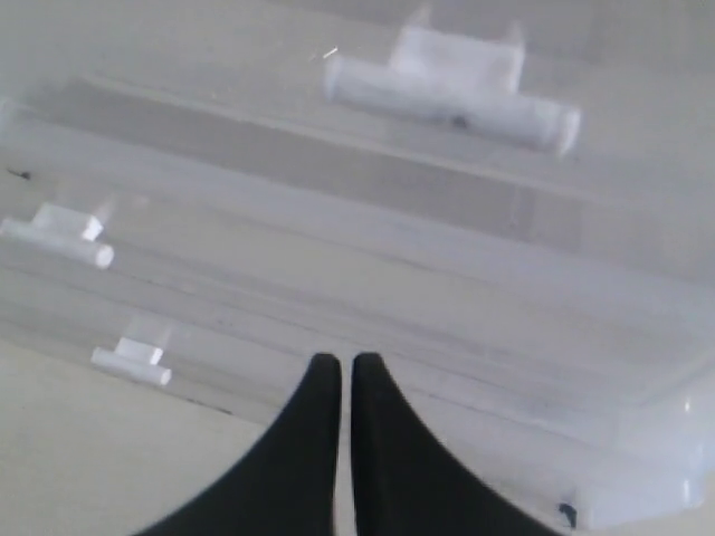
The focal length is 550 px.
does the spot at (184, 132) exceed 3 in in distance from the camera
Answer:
yep
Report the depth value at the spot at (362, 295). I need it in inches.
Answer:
approximately 6.3 in
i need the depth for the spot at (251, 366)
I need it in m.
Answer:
approximately 0.226 m
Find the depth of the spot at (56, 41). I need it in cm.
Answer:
approximately 9.8 cm
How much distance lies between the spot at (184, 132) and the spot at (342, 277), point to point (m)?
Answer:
approximately 0.066 m
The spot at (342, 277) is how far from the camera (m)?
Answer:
approximately 0.157 m
